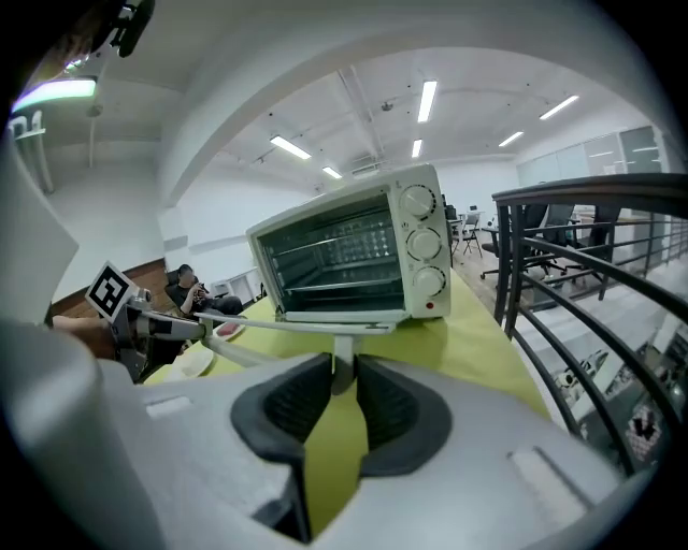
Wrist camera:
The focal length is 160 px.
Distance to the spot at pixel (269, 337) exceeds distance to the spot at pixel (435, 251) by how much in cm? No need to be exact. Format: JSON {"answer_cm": 16}
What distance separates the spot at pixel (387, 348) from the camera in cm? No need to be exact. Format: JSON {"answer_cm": 26}
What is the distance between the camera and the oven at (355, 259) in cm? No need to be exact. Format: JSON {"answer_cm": 56}
